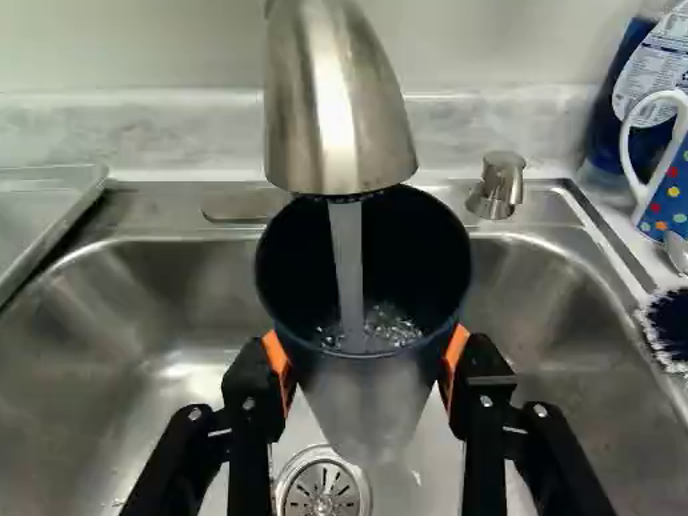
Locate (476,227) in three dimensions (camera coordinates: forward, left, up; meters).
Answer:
(0.332, -0.143, 0.033)

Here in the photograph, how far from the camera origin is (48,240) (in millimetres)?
318

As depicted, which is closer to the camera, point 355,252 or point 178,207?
point 355,252

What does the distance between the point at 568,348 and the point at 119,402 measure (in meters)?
0.507

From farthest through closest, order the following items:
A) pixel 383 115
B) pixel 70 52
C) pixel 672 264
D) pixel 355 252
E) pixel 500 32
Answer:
pixel 70 52, pixel 500 32, pixel 672 264, pixel 355 252, pixel 383 115

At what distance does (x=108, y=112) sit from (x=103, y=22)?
0.091m

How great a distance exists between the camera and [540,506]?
9.9 centimetres

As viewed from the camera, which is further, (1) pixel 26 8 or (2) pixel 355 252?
(1) pixel 26 8

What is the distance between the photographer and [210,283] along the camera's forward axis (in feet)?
1.251

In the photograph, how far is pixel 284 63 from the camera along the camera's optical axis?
0.103 meters

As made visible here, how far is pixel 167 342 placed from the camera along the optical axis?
0.434 m

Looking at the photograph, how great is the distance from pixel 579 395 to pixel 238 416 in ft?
1.045

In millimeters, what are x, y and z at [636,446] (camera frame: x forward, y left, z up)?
(219, -223, -144)

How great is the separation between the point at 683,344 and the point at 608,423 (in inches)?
3.76

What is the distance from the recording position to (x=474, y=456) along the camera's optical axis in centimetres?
9.8

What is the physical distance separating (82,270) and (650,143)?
595 millimetres

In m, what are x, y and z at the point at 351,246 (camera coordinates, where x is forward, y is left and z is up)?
(0.116, -0.003, 0.004)

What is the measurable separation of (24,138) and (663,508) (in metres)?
0.722

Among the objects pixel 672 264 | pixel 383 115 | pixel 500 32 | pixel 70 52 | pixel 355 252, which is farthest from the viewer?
pixel 70 52

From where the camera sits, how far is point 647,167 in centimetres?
30.7

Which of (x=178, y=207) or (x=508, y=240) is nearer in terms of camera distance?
(x=508, y=240)

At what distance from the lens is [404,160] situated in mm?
101

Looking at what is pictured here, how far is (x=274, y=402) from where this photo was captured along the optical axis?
0.129 metres
